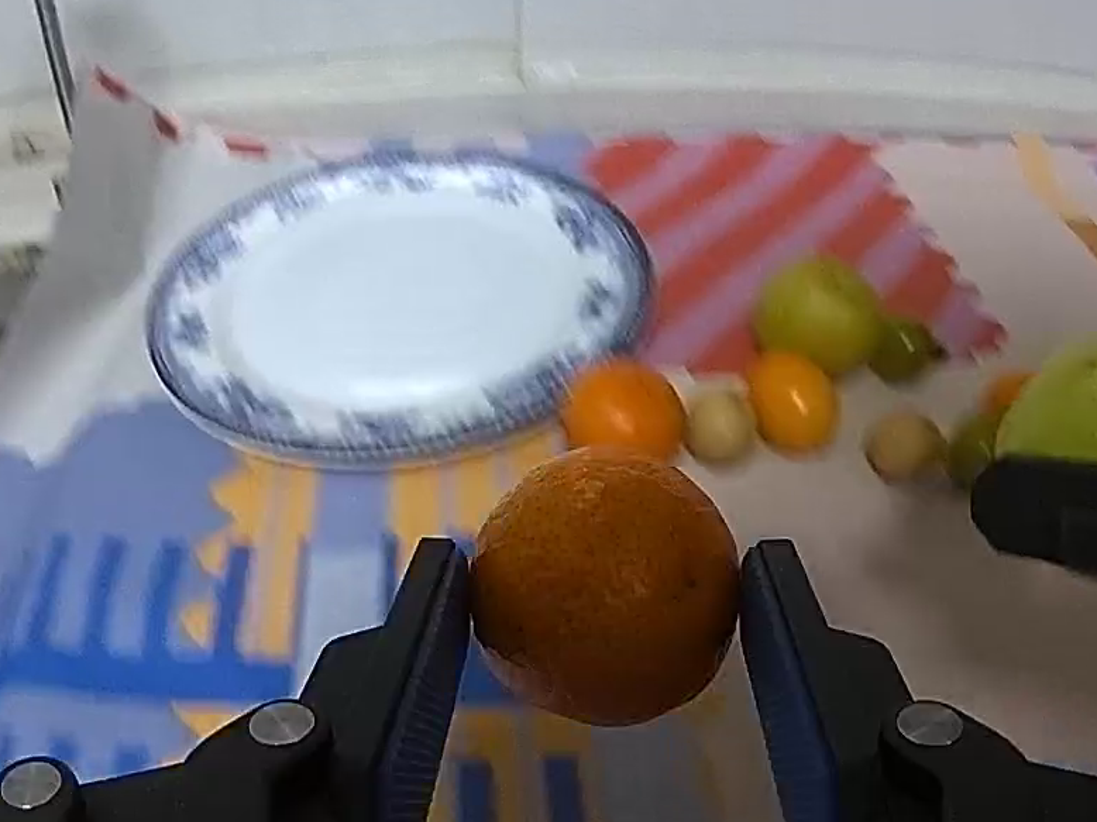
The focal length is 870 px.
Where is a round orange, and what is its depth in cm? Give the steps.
Location: (616, 405)
Edge pixels: (566, 397), (684, 415)
Span in the image = √((684 − 566)² + (415 − 397)²) = 119 px
Physical span ≈ 4.0 cm
Distance = focal length × physical span / span in the image = 870 × 4.0 / 119 = 29.2 cm
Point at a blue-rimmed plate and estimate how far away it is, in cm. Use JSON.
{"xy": [382, 309], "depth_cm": 36.6}
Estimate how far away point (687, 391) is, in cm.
33.6
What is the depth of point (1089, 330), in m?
0.378
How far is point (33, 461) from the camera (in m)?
0.308
